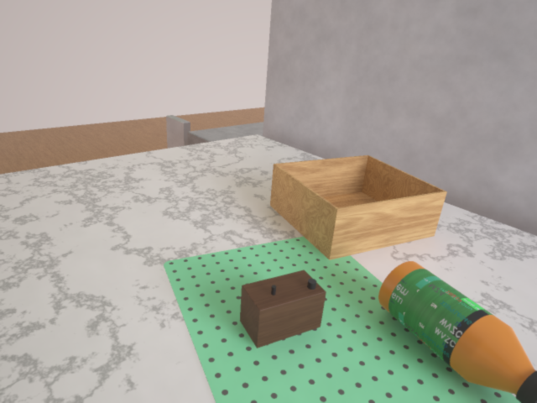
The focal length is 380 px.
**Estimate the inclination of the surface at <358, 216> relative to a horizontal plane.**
90°

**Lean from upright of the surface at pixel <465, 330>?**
46°

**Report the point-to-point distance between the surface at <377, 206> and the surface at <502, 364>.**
24.3 cm

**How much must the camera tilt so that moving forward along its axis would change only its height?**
66°

